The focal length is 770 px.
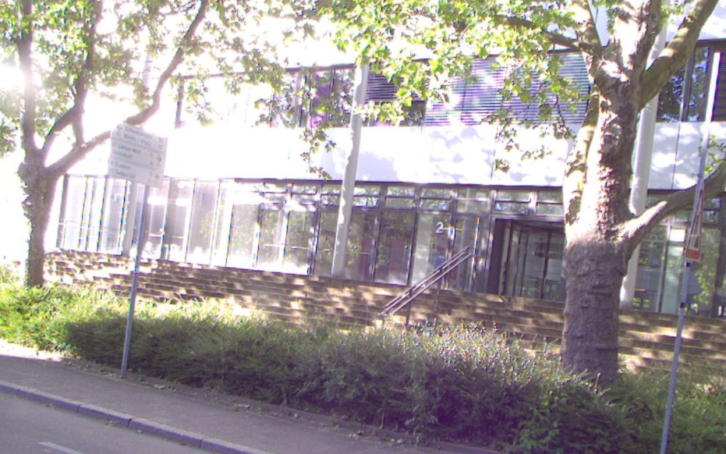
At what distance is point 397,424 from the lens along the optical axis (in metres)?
9.03

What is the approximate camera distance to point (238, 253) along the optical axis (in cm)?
2839

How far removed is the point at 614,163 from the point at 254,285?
13.5 m

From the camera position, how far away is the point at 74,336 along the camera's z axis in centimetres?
1215

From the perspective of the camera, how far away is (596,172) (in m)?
8.80

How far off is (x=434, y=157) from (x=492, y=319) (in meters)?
8.17

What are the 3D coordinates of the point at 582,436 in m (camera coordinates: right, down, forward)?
(2.30, 2.10, 7.88)

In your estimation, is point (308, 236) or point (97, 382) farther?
point (308, 236)

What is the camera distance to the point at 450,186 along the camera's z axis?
23.6 m

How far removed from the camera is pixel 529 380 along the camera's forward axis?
855 cm

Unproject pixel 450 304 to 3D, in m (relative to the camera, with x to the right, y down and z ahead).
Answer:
(2.02, 1.74, 17.69)

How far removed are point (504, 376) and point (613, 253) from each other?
1.77 m

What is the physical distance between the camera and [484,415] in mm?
8425

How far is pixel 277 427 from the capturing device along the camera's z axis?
29.4 feet

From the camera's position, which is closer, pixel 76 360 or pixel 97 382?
pixel 97 382

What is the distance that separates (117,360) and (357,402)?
14.1ft

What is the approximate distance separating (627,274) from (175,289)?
14615 mm

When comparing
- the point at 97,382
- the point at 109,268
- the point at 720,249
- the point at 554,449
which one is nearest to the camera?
the point at 554,449

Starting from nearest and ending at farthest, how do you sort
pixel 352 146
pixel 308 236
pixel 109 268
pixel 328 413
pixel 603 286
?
pixel 603 286 → pixel 328 413 → pixel 352 146 → pixel 109 268 → pixel 308 236

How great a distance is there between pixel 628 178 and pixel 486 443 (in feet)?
10.8

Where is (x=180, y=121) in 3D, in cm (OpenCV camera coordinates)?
(-698, -385, 2997)

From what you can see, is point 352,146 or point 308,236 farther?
point 308,236

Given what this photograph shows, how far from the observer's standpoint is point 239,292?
20.1 m
